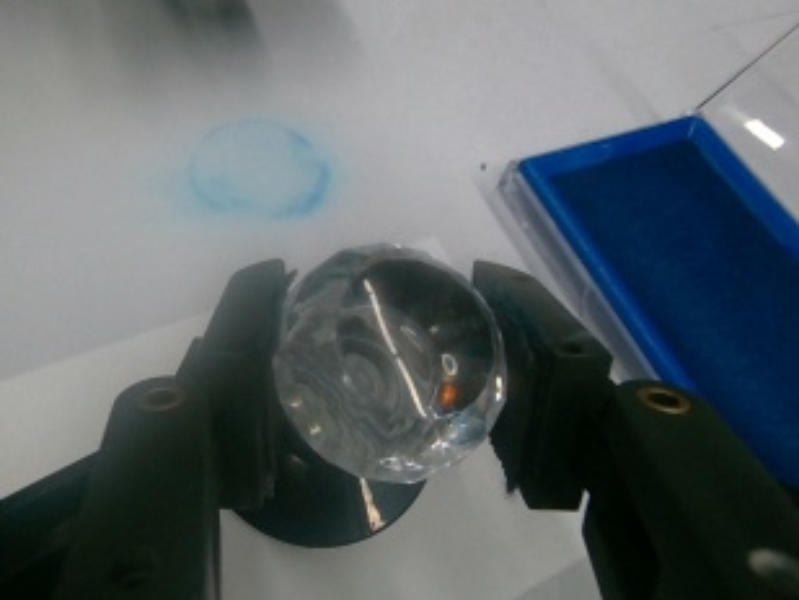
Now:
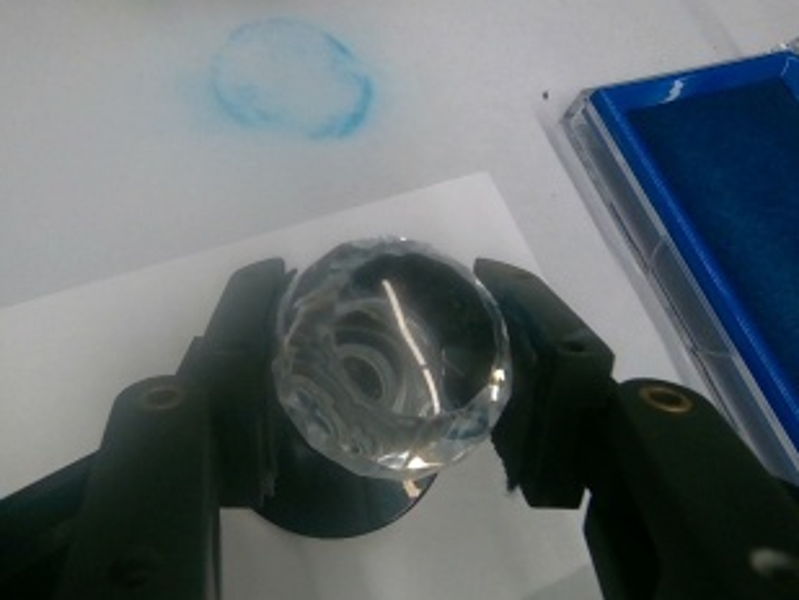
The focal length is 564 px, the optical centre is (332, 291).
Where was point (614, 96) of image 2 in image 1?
[538, 165]
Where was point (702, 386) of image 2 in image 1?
hidden
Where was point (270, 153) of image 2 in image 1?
[241, 234]
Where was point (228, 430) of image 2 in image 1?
on the gripper
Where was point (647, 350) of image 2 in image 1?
hidden
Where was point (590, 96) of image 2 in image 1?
[518, 166]
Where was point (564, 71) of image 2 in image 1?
[500, 145]
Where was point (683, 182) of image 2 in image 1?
[604, 235]
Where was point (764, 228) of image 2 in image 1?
[680, 271]
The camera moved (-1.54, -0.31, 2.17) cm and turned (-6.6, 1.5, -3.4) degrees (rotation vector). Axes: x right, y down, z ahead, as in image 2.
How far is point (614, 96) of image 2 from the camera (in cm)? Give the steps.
Same point in image 1: (538, 165)
Lens distortion: small
With the camera's turn undone = (538, 165) rotated by (6.6, -1.5, 3.4) degrees = (537, 109)
Parallax in x = 537 − 614 = -77 px
Pixels from centre = 537 − 332 = 205 px
Depth = (focal length × move right − pixels from centre × move ahead) / parallax = (564 × (-1.54) − 205 × 2.17) / (-77) = (-868.56 − 444.85) / (-77) = -1313.41 / (-77) = 17.1 cm
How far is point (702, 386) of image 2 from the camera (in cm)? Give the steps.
Same point in image 1: hidden, so can't triangulate
Estimated depth ≈ 15.3 cm
